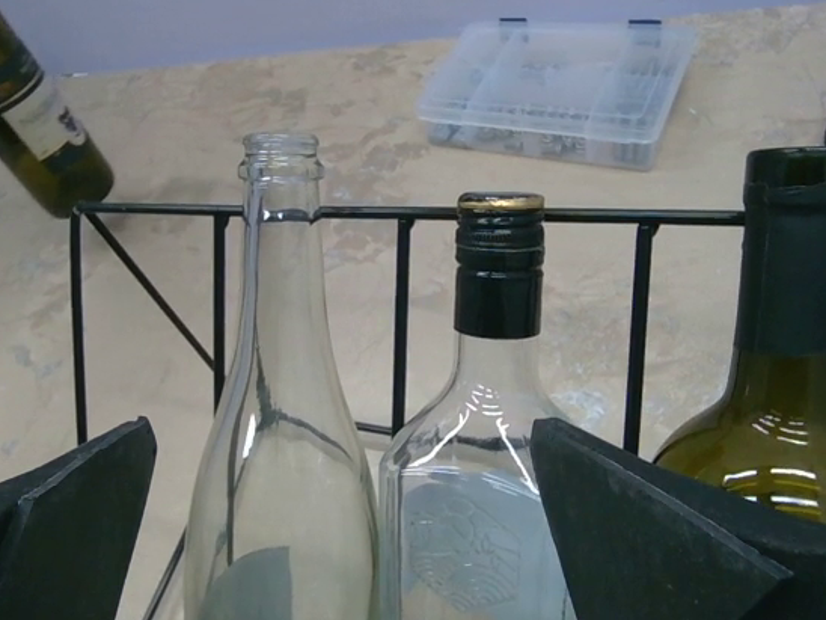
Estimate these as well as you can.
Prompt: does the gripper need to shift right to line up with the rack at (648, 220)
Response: Yes.

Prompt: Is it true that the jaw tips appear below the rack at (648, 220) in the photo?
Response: Yes.

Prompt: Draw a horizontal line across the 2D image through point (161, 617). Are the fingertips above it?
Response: Yes.

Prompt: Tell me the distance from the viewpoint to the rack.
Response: About 211 mm.

